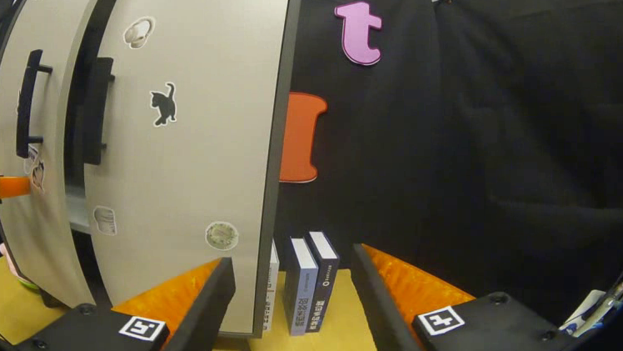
* **camera-to-surface at [189, 82] distance (millimetres):** 276
* **farther target (the surface at [202, 17], the surface at [320, 157]):** surface at [320, 157]
* **true distance the surface at [97, 66] to the surface at [202, 17] (millimetres):** 152
* **front-most of the surface at [97, 66], the surface at [322, 109]:** surface at [97, 66]
* **camera-to-surface at [150, 268] distance (millimetres):** 313
* **lens-to-surface at [119, 192] distance (millimetres):** 279
